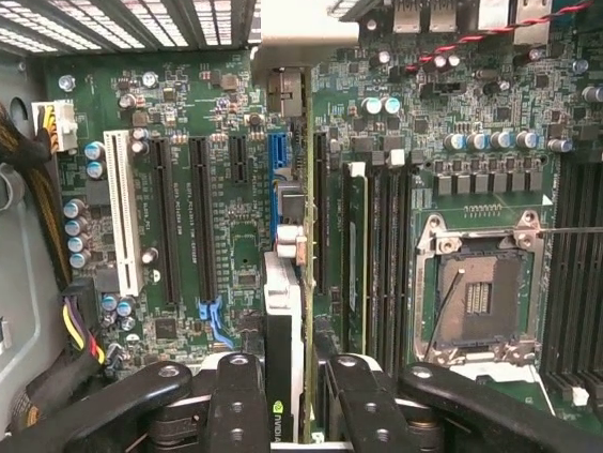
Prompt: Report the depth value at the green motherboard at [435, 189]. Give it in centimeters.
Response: Depth: 23.1 centimetres.

